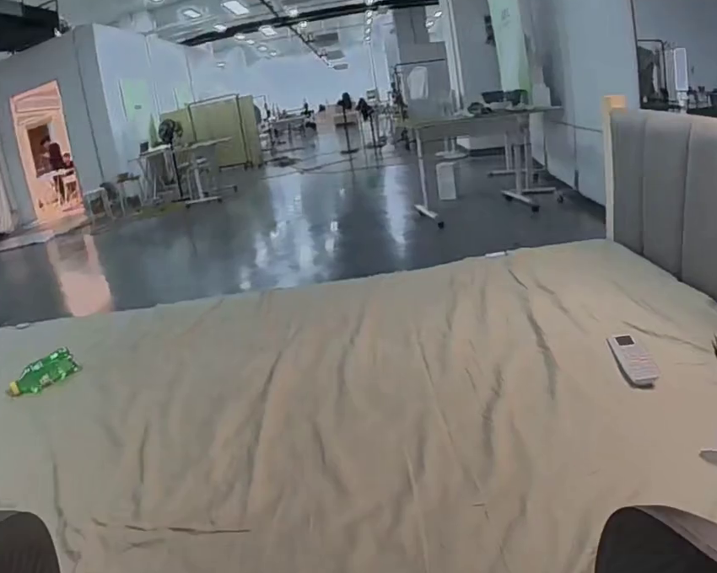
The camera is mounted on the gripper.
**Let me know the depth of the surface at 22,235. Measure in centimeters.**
Estimated at 584.5 cm.

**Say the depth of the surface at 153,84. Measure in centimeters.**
It's 679.8 cm away.

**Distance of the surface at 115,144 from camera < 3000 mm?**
No.

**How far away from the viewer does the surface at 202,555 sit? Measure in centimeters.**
46.5 cm from the camera.

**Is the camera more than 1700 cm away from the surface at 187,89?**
No.

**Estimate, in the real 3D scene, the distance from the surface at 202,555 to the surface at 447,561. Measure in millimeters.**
Around 269 mm.

